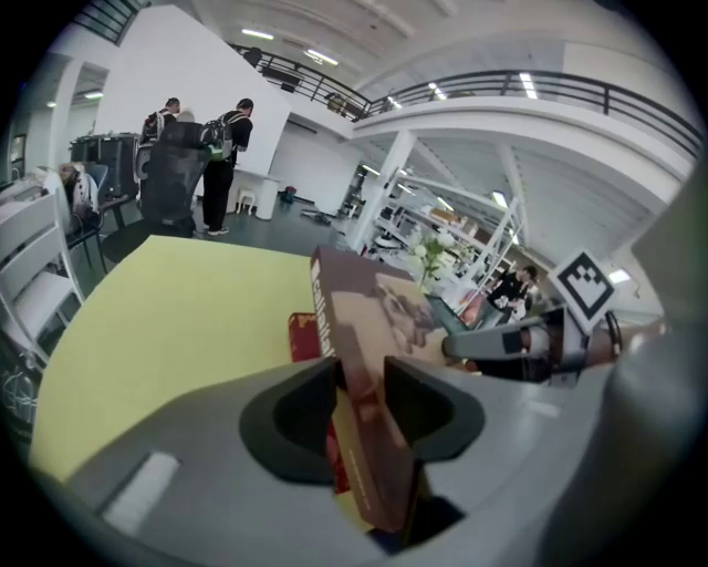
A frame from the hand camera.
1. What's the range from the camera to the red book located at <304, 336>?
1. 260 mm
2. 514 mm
1
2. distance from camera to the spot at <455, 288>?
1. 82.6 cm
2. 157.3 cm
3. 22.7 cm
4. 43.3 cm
2
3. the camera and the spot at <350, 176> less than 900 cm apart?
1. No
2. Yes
2
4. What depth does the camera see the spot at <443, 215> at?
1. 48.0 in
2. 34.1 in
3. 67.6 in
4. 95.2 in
3
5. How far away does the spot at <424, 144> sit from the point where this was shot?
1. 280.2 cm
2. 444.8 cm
1
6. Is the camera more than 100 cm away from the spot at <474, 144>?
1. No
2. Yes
2
